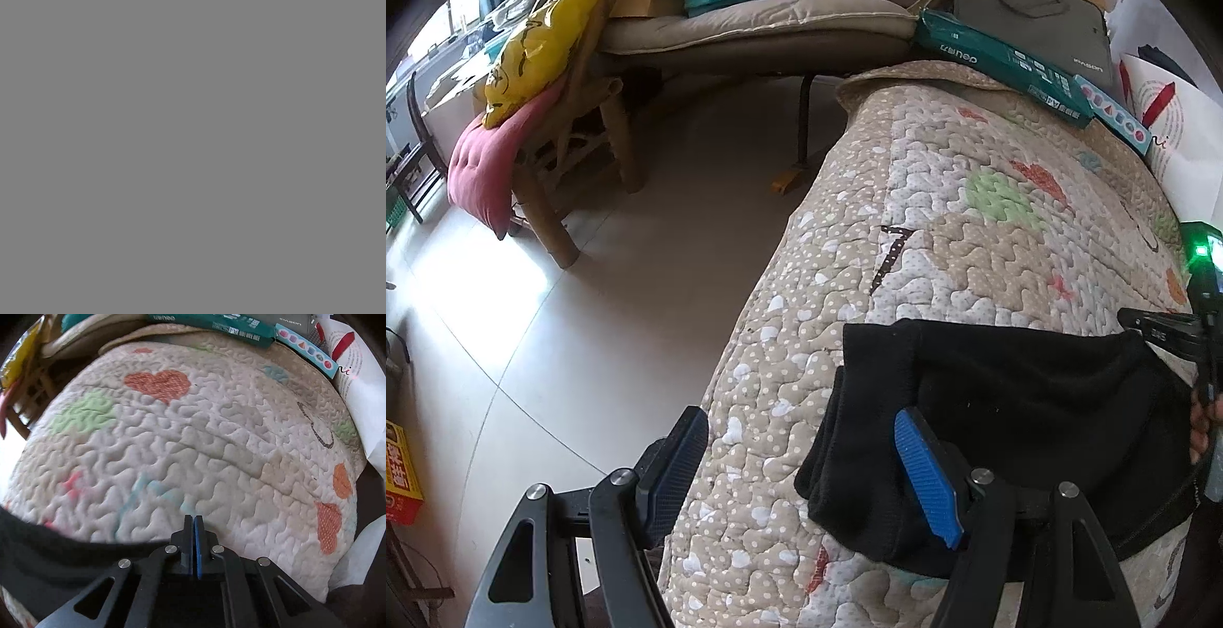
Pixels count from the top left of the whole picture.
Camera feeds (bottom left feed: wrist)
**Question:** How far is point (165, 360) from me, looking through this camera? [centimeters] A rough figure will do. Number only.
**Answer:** 18

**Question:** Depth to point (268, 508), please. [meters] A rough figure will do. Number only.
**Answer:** 0.14

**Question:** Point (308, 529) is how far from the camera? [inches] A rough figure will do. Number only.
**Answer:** 5

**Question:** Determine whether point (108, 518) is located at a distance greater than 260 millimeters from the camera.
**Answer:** no

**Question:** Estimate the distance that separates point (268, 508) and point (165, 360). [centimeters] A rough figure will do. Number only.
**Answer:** 26

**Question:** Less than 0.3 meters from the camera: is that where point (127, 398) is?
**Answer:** yes

